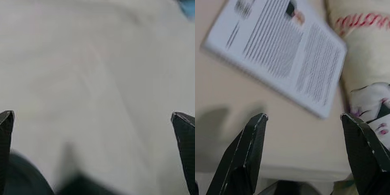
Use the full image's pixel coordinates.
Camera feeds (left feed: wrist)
Q1. The point at (55,185) is how far from the camera?
A1. 0.166 m.

Q2. Which one is less deep in the scene, the quilt at (78,82) or the point at (106,35)?
A2. The quilt at (78,82).

Q3. How far is the point at (191,151) from where the picture was taken?
A3. 0.100 m.

Q4. How much further away from here is the point at (115,34) than the point at (51,191)?
A4. 0.079 m.

Q5. Depth to the point at (0,117), please.
A5. 0.098 m.

Q6. Where along the depth axis is the point at (102,130), counting from the camera?
A6. 0.181 m.

Q7. What is the Euclidean distance between the quilt at (78,82) and the point at (115,34)?
A7. 0.065 m.

